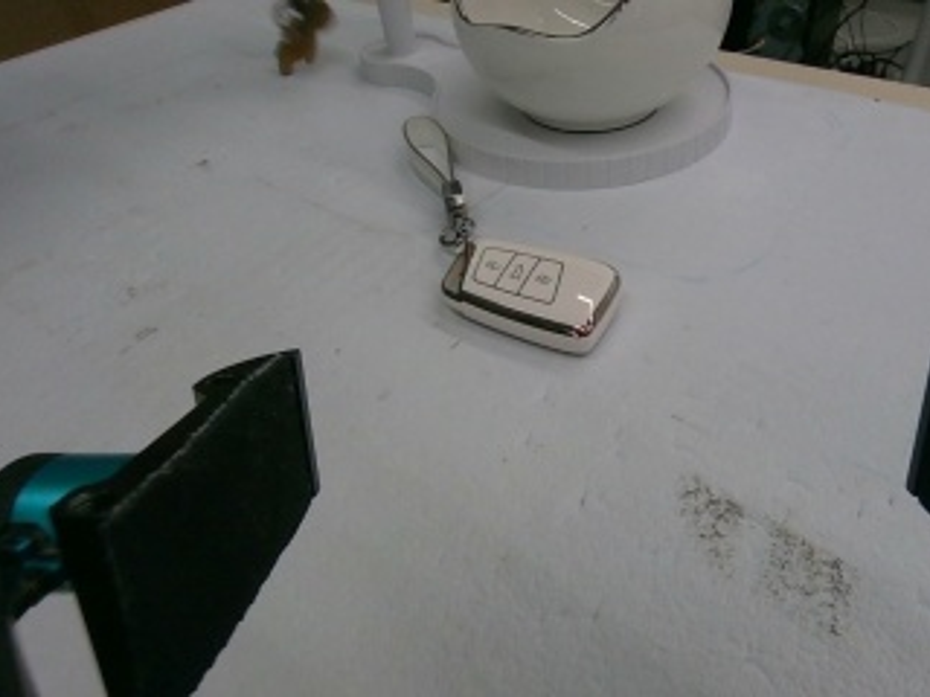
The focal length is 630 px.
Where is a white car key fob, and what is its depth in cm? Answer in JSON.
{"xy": [533, 291], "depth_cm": 22.6}
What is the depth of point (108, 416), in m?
0.22
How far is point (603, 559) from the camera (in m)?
0.17
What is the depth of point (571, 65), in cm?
27.0
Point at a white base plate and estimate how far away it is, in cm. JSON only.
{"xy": [518, 152], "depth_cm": 30.8}
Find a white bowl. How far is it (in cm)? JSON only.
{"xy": [588, 62], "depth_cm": 26.7}
